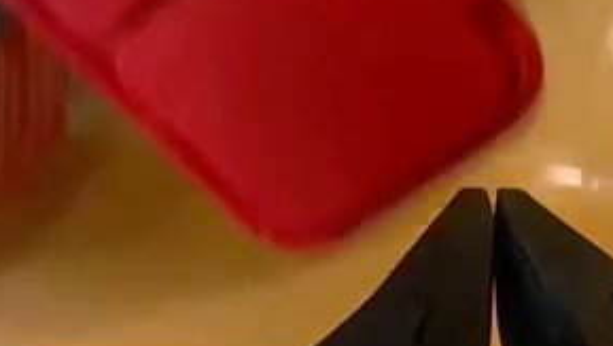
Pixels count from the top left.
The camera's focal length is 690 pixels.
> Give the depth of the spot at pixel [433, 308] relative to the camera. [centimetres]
approx. 7 centimetres
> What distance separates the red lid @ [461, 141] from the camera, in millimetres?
approx. 84 millimetres
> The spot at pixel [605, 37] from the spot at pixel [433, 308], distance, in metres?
approx. 0.11 metres
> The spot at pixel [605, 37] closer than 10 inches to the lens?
yep
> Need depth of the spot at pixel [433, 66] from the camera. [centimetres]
approx. 8 centimetres
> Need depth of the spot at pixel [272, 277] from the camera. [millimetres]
approx. 166 millimetres
